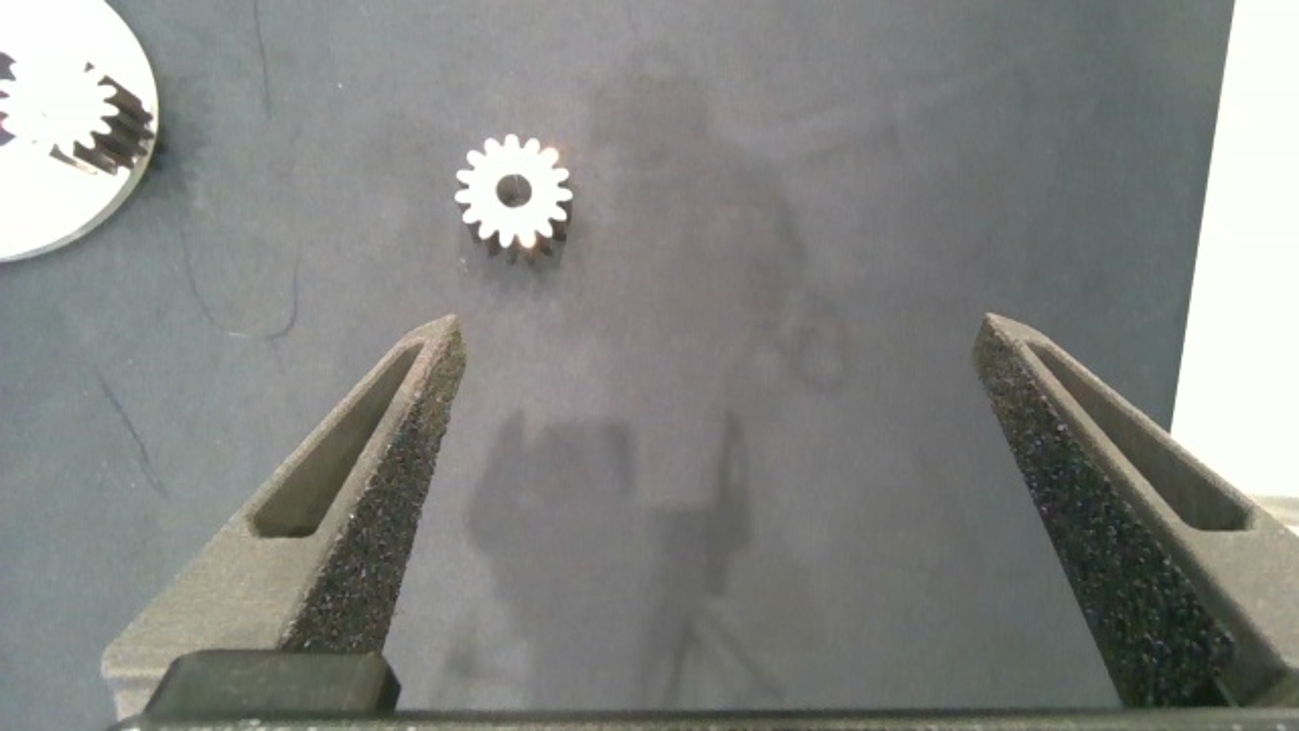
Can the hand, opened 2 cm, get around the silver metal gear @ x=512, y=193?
Nope.
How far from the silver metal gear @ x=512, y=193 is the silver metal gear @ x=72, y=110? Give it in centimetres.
About 17.3 cm.
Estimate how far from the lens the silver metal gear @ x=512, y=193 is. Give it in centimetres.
About 30.1 cm.
